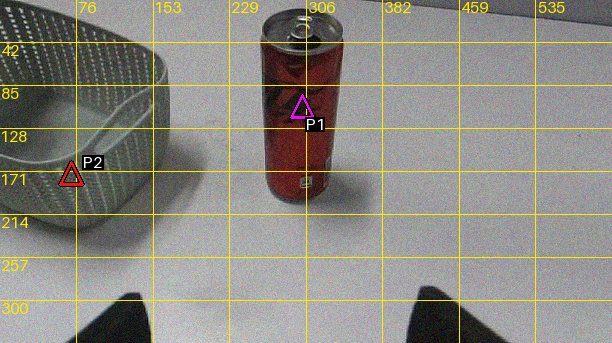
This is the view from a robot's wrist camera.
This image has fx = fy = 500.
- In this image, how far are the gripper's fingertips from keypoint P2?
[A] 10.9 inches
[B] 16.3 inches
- A
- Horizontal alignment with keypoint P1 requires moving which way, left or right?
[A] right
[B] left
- A
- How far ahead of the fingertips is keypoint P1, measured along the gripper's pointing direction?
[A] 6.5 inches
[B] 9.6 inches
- B
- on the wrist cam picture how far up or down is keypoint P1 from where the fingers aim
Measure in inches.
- 0.2 inches up
